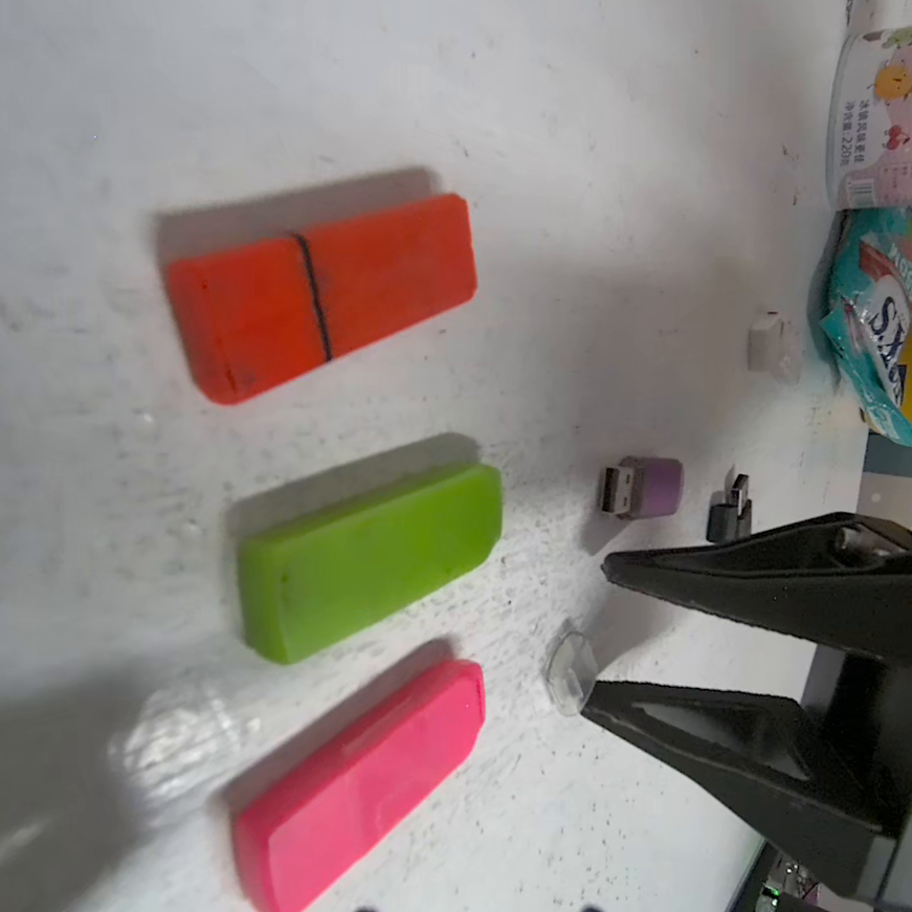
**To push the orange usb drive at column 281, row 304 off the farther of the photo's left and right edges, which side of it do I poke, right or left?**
left

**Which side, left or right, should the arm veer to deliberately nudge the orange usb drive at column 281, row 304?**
left

